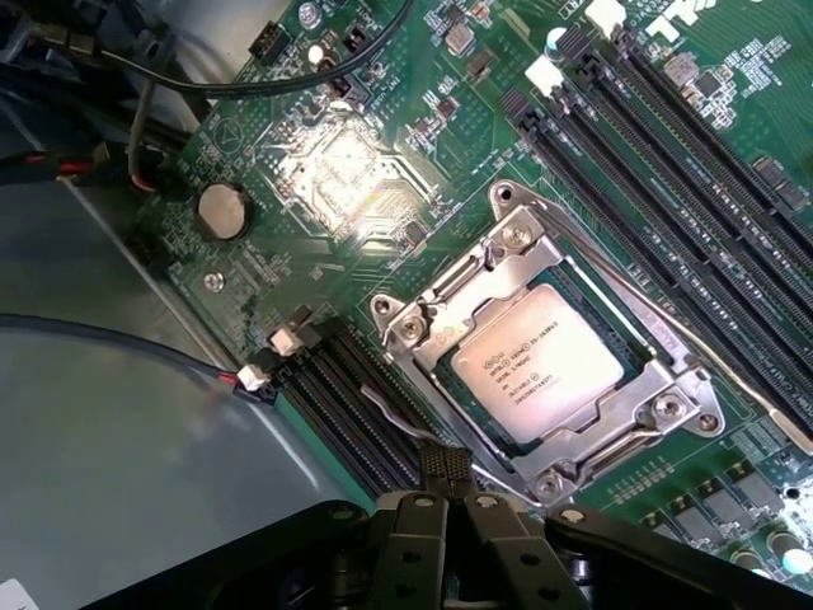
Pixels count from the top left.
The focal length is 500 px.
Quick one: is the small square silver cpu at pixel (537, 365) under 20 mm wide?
no
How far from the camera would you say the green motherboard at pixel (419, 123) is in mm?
The green motherboard at pixel (419, 123) sits about 161 mm away.
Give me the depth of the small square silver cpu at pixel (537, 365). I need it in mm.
I'd say 156 mm.
